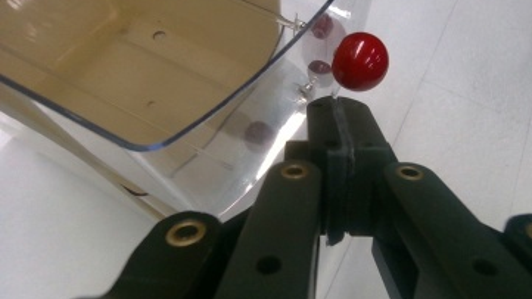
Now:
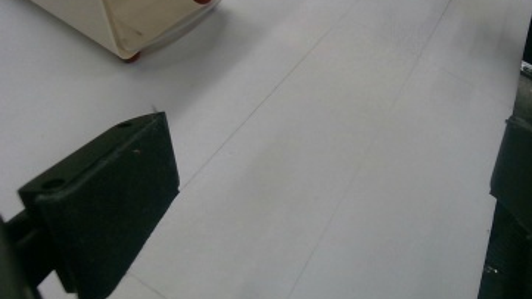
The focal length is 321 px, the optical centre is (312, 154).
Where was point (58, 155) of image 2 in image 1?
out of view
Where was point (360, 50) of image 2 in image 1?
[452, 133]
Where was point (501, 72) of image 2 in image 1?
out of view
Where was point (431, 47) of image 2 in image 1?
out of view
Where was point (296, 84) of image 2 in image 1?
hidden
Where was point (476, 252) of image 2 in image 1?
out of view
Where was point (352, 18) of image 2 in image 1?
[434, 81]
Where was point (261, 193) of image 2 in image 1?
out of view
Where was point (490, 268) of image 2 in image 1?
out of view
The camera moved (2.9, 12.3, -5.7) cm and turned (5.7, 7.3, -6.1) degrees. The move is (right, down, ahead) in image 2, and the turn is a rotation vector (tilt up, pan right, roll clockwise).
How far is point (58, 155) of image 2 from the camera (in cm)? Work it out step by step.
In image 1: out of view, so can't triangulate
Depth by eye: about 19.9 cm
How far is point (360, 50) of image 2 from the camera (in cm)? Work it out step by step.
In image 1: (452, 133)
Lens distortion: small
With the camera's turn undone = (452, 133) rotated by (-5.7, -7.3, 6.1) degrees = (405, 177)
Shift in y = 177 - 50 = 127 px
Pixels from centre = 177 - 154 = 23 px
Depth = (focal length * move down - pixels from centre * move ahead) / shift = (321 * 12.3 - 23 * (-5.7)) / 127 = (3948.3 - (-131.1)) / 127 = 4079.4 / 127 = 32.1 cm
